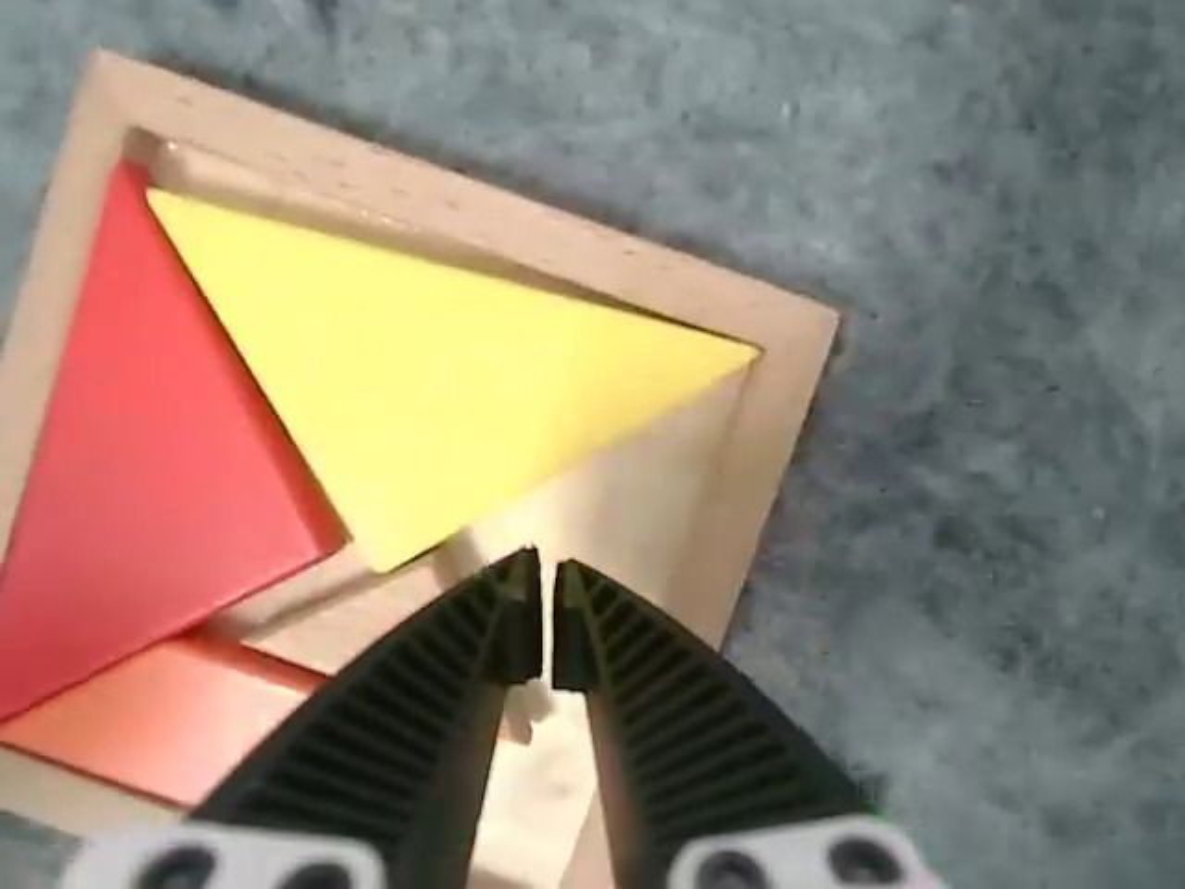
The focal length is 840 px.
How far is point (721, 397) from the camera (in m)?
0.131
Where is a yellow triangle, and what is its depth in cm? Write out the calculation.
Pixel: (434, 389)
Edges: (376, 569), (454, 268)
Apparent size = √((454 - 376)² + (569 - 268)²) = 311 px
Physical size ≈ 4.9 cm
Depth = focal length · physical size / apparent size = 840 · 4.9 / 311 = 13.2 cm
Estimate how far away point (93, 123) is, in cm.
13.0
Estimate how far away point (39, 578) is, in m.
0.135
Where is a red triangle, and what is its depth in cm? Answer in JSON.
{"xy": [171, 500], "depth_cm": 13.2}
